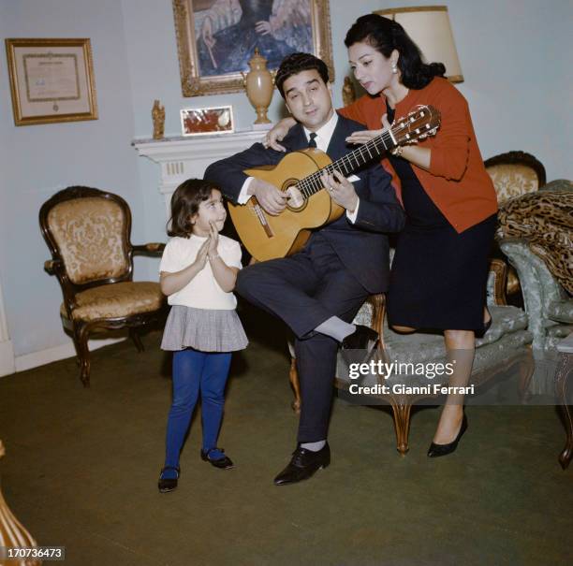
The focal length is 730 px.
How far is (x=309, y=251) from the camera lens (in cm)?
303

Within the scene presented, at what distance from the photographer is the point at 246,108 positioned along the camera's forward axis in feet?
15.9

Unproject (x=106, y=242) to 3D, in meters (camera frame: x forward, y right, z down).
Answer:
(4.46, -1.10, -0.25)

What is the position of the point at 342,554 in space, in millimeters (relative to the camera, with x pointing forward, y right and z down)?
(2328, 177, 865)

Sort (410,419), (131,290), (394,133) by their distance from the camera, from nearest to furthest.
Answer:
(394,133) → (410,419) → (131,290)

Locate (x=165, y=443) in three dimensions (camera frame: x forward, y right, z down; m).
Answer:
(3.22, -0.53, 0.71)

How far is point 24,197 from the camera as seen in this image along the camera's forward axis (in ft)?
14.2

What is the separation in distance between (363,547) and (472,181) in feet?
4.42

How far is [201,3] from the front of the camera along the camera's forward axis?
15.4 feet

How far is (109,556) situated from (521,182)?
10.1ft

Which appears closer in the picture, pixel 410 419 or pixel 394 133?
pixel 394 133

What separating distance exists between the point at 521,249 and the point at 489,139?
1528 mm

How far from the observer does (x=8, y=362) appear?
4.31m

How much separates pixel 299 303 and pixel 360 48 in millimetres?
970

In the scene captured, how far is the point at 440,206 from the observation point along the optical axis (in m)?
2.71

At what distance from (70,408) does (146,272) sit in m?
1.48

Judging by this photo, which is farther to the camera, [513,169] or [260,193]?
[513,169]

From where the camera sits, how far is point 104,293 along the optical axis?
4.16m

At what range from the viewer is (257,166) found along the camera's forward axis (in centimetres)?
317

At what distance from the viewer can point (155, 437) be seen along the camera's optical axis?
3.29 meters

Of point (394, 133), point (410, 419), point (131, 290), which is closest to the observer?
point (394, 133)

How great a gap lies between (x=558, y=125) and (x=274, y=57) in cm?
183
